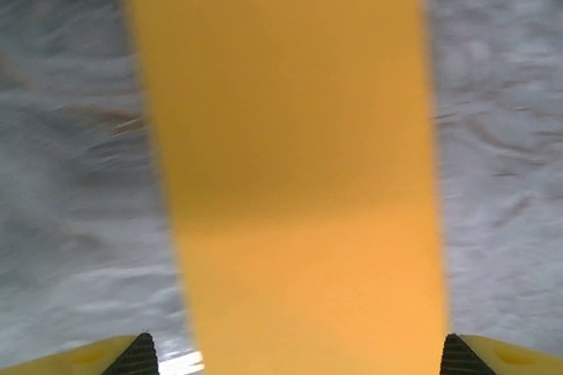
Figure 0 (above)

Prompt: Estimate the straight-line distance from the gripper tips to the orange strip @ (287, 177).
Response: roughly 75mm

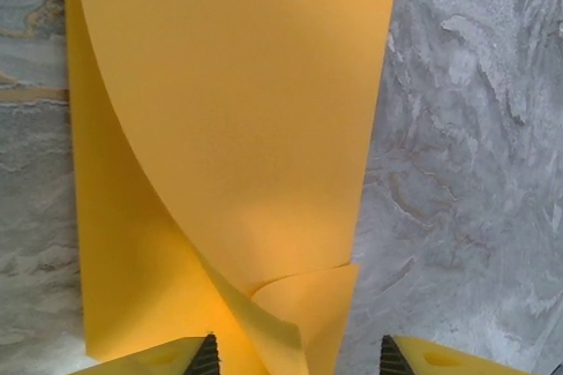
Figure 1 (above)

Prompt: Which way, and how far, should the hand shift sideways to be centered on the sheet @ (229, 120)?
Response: Roughly 17mm to the left for the sheet @ (229, 120).

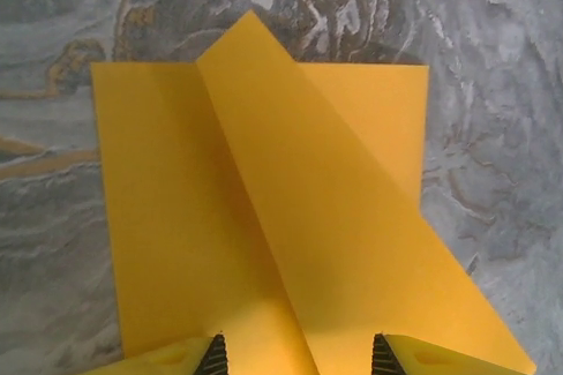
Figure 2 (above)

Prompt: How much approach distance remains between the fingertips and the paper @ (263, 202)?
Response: Still 18mm.

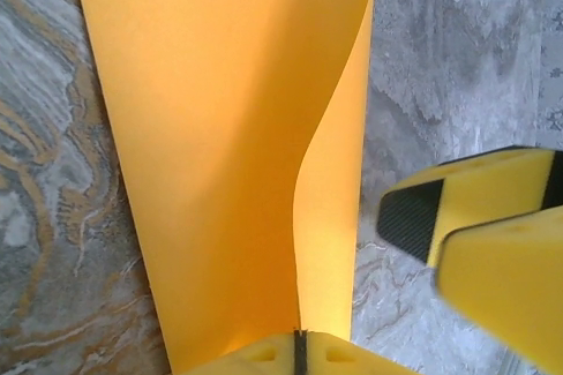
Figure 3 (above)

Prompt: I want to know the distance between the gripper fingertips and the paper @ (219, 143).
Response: The gap is 47mm.

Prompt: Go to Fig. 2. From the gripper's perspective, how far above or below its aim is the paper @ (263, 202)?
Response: A correction of 27mm up.

